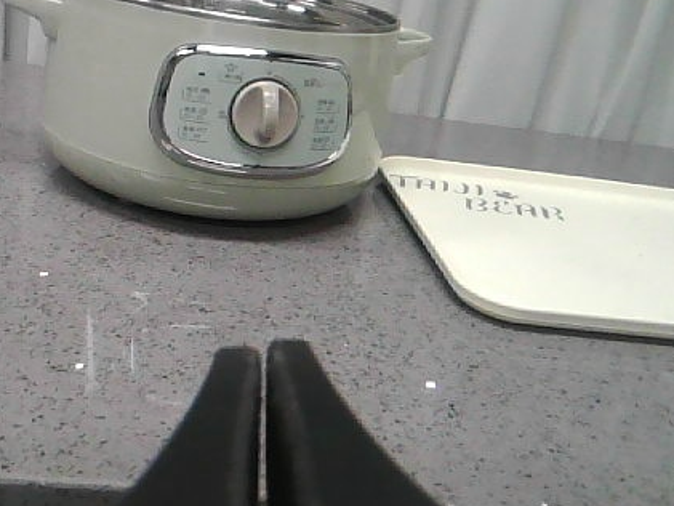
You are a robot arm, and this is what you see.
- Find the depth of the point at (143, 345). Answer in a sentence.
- I'd say 36.1 centimeters.
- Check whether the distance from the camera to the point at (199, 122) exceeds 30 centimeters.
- yes
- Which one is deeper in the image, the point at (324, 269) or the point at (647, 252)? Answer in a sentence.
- The point at (647, 252) sits farther back.
